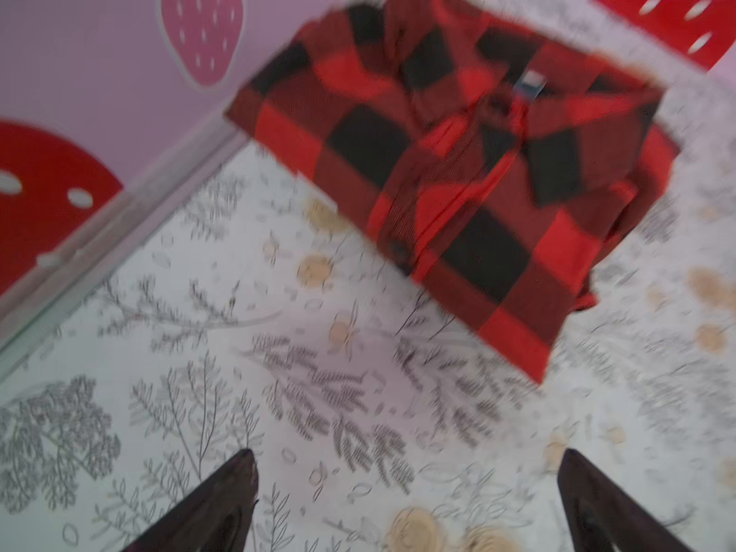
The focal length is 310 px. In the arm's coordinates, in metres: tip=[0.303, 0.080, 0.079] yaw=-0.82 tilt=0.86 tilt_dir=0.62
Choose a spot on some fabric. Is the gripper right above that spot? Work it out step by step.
Fabric: at (494, 188)
Where the gripper would land: (386, 446)
Error right in the picture ≈ 0.052 m
Error up in the picture ≈ 0.123 m
Picture right, in the arm's axes = (cos(yaw), sin(yaw)) = (cos(-0.82), sin(-0.82)) = (0.682, -0.731)
Picture up, in the arm's axes = (-sin(yaw), cos(yaw)) = (0.731, 0.682)
Move = error right × picture right + error up × picture up = 0.052 × (0.682, -0.731) + 0.123 × (0.731, 0.682) = (0.125, 0.046) m
Goal = tip + move = (0.303, 0.080) + (0.125, 0.046) = (0.428, 0.126) m
Distance to move = √(0.125² + 0.046²) = 0.133 m
Lined up (within 0.02 m)? 0.133 ≥ 0.02, so no
